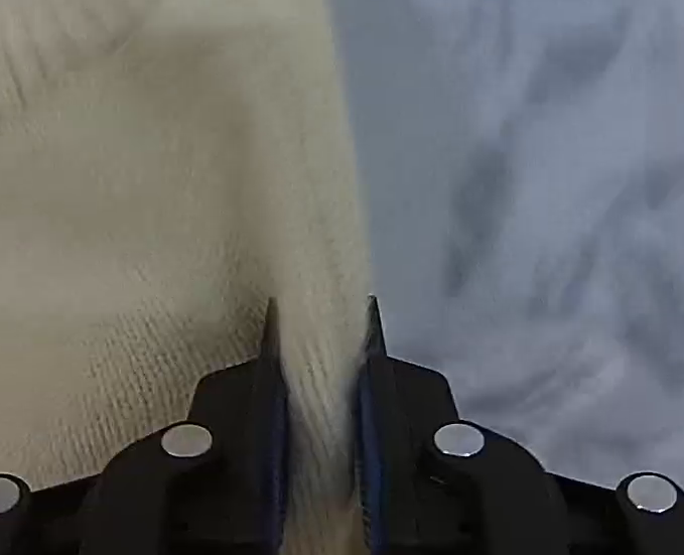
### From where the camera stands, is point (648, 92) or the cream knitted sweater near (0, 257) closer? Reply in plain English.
Comparing point (648, 92) with the cream knitted sweater near (0, 257), the nearer to the camera is point (648, 92).

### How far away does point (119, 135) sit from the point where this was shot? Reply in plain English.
Measured from the camera, point (119, 135) is 151 mm away.

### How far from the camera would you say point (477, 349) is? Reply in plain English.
The distance between the camera and point (477, 349) comes out to 135 mm.

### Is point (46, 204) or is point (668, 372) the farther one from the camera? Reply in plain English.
Of point (46, 204) and point (668, 372), the camera is farther from point (46, 204).

